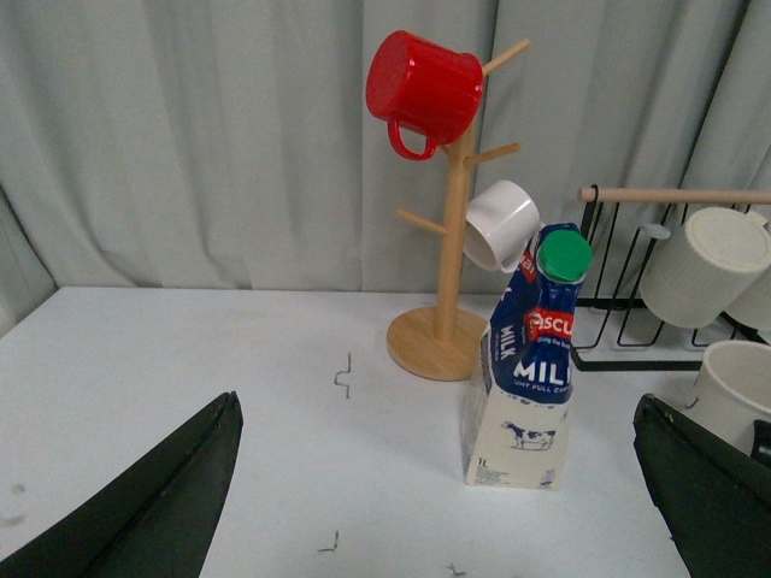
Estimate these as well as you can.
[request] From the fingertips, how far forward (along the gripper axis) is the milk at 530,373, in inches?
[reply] 6 inches
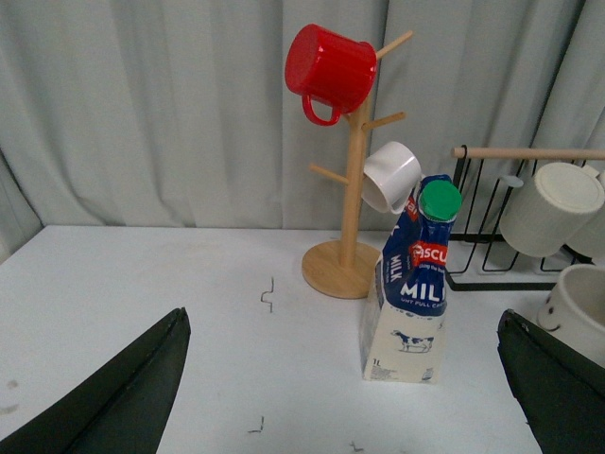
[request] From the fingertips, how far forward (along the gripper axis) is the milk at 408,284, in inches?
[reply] 6 inches
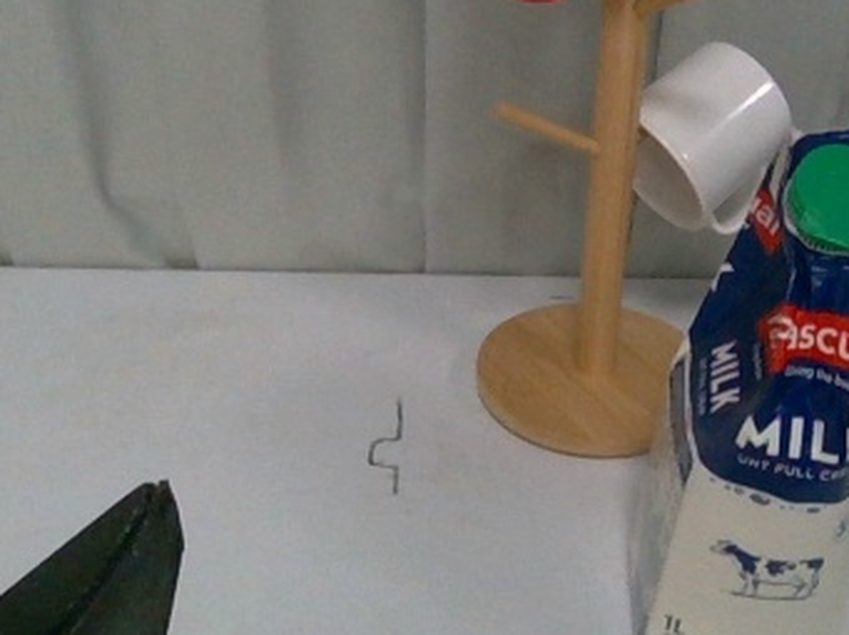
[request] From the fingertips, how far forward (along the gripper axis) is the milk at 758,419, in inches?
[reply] 7 inches
